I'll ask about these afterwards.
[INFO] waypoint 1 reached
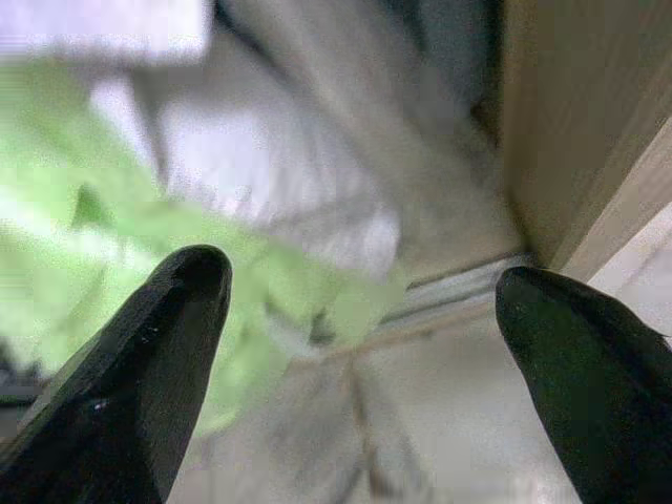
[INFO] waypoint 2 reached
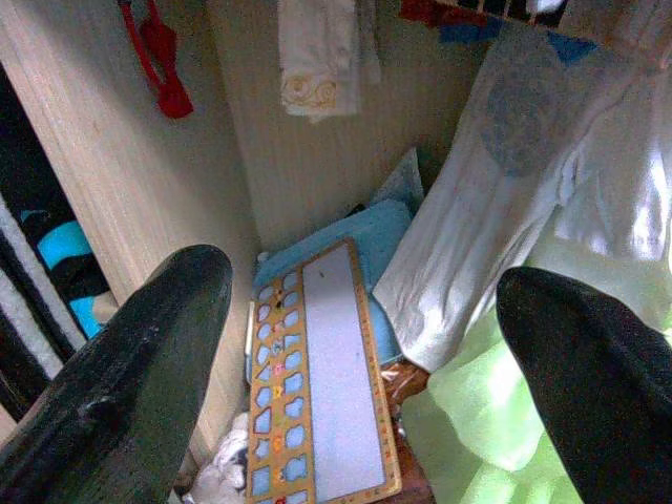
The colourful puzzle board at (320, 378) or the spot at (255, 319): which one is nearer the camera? colourful puzzle board at (320, 378)
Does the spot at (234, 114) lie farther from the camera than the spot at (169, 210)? Yes.
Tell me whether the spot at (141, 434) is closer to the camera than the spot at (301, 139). Yes.
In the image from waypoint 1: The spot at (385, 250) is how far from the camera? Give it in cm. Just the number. 37.1
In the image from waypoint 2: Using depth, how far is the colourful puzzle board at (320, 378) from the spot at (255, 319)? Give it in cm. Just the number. 18.0
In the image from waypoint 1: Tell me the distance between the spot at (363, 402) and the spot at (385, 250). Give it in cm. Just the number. 42.6
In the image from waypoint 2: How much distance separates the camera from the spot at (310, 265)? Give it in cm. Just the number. 67.5
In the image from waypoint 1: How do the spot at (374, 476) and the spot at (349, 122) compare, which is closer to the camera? spot at (349, 122)
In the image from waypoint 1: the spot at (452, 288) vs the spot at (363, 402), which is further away spot at (363, 402)
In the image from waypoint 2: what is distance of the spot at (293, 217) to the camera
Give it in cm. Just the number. 73.4
